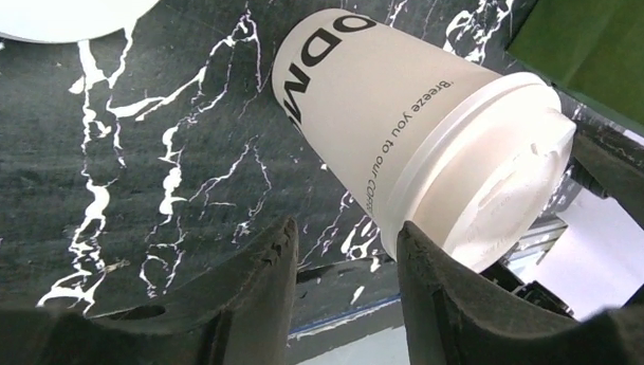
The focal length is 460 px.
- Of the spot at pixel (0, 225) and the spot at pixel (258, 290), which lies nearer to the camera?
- The spot at pixel (258, 290)
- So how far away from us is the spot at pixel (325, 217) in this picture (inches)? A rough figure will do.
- Around 13 in
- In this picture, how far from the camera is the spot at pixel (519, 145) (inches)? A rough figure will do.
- Around 5 in
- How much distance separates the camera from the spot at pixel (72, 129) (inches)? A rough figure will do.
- Around 7 in
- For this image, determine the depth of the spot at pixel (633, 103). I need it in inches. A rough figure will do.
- Around 11 in
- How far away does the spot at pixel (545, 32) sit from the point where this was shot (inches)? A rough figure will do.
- Around 12 in
